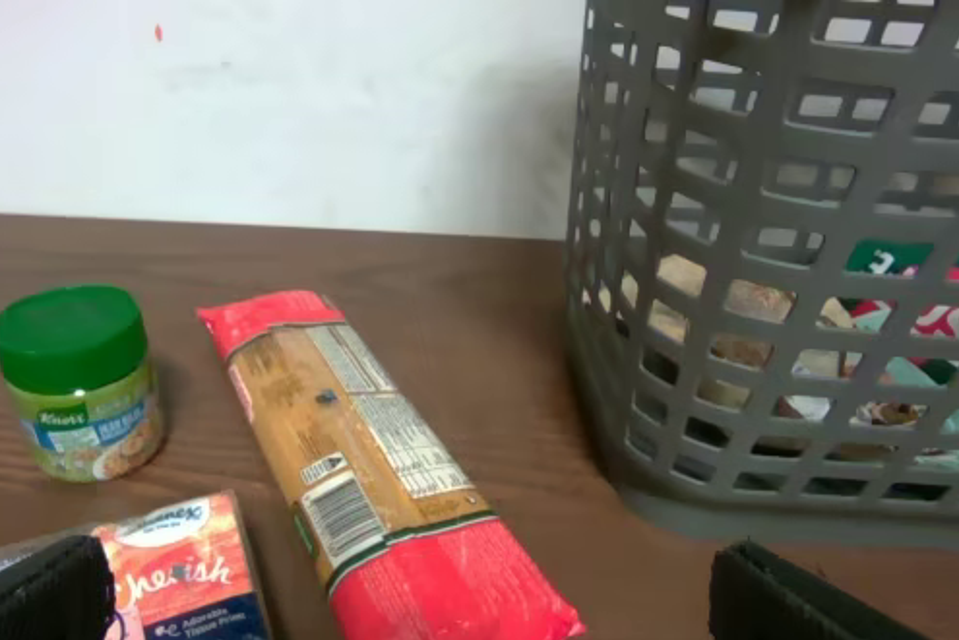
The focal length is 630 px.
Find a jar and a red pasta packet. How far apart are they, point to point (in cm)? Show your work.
Jar: pixel (68, 330), depth: about 29.0 cm
Red pasta packet: pixel (452, 611), depth: about 23.9 cm
Offset across the image: about 20.6 cm
Depth offset = 29.0 - 23.9 = 5.1 cm
Straight-line distance = sqrt(offset across the image^2 + depth offset^2) = sqrt(20.6^2 + 5.1^2) = 21.2 cm
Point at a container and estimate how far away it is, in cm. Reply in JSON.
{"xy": [713, 134], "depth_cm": 21.1}
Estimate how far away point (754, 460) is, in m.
0.28
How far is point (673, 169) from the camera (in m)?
0.23
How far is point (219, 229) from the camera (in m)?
0.60
